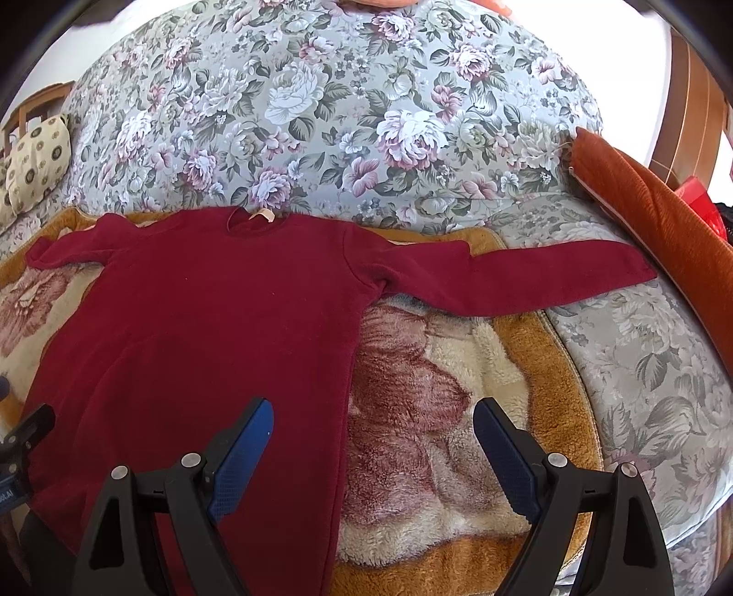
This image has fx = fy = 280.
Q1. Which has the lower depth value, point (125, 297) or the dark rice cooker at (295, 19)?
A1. There isn't a dark rice cooker in this view.

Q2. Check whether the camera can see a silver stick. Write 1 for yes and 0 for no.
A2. 0

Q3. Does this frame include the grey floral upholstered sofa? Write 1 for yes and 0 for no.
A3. 1

